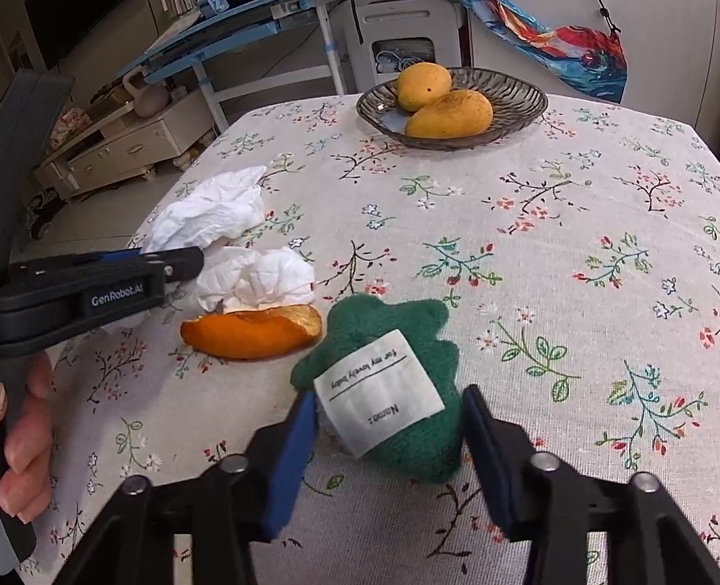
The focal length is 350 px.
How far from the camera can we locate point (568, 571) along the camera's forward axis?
3.8cm

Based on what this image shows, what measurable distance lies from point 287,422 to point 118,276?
78mm

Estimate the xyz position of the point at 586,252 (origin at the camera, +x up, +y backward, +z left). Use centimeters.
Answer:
(2.1, -14.5, -10.9)

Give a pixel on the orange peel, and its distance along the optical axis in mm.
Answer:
(252, 333), 142 mm

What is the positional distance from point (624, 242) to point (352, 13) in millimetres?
1064

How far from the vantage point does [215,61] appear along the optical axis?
3.914 ft

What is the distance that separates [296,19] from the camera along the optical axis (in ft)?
2.554

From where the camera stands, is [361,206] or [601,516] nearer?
[601,516]

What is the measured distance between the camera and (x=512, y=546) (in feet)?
0.267

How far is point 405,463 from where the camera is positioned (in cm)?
9.4

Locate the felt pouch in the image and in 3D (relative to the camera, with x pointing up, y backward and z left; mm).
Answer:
(390, 327), at (-12, -116, -10)

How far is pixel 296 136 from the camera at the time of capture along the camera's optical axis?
280 mm

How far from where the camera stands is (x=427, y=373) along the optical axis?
10.4 cm

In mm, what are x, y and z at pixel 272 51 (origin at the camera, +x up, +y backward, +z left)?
(963, -1142, 368)

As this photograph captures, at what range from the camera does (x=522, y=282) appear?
0.144m

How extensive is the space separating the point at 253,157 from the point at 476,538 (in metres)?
0.298

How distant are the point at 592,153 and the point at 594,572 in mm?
245

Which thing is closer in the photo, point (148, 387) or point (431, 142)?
point (148, 387)

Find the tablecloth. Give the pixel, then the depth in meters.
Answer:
[590,224], 0.155 meters

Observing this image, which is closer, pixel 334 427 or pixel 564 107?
pixel 334 427
